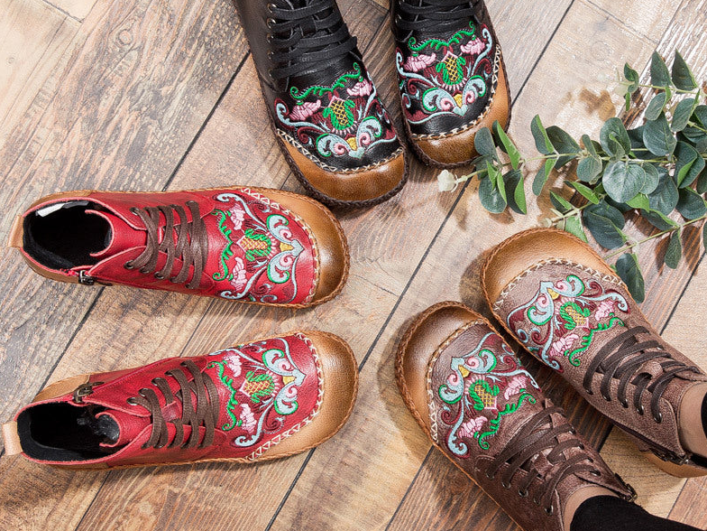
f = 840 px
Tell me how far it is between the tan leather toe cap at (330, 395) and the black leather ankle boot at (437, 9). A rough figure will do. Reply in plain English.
About 31 centimeters, straight-line.
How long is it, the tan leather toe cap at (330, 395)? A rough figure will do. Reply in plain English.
9 centimeters end to end.
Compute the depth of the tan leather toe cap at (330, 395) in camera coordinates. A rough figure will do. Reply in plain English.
I'd say 67 centimeters.
